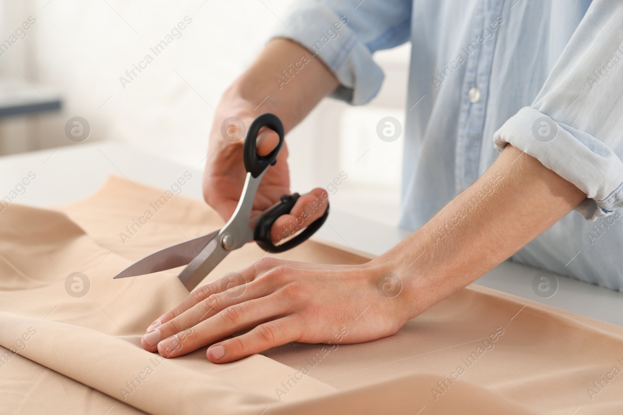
open gripper how much for the scissor handle loop at [273, 216]? (Unit: cm) Answer: 4.7 centimeters
Teleop here, how wide is the steel scissor blade at [168, 257] so I can set the jaws? (Unit: cm) Answer: Just about 1.9 centimeters.
How long does the steel scissor blade at [168, 257] measure from end to end? (Unit: cm) Answer: Looks like 10.5 centimeters.
How far into the scene is the steel scissor blade at [168, 257], counting from the camera? (Unit: cm) Answer: It's about 75.8 centimeters away.
Any idea how far the scissor handle loop at [273, 216] is from the steel scissor blade at [168, 257]? (Unit: cm) Answer: Looks like 12.8 centimeters.
